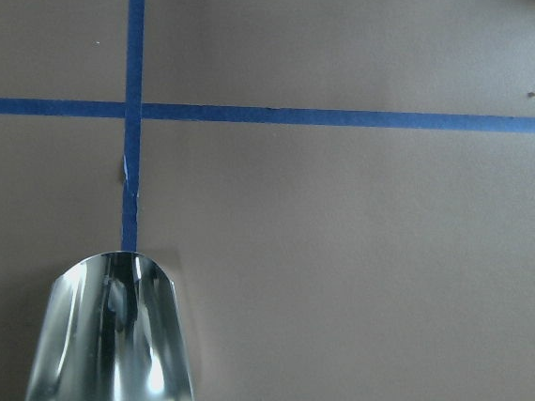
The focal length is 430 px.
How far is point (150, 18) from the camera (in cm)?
27.6
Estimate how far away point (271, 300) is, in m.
0.28
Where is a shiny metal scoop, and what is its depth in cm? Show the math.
Location: (110, 342)
Opposite edges: (43, 326), (178, 326)
Apparent size = 178 − 43 = 135 px
Actual size ≈ 7.9 cm
Distance from the camera = focal length × actual size / apparent size = 430 × 7.9 / 135 = 25.2 cm
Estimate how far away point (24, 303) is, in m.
0.28
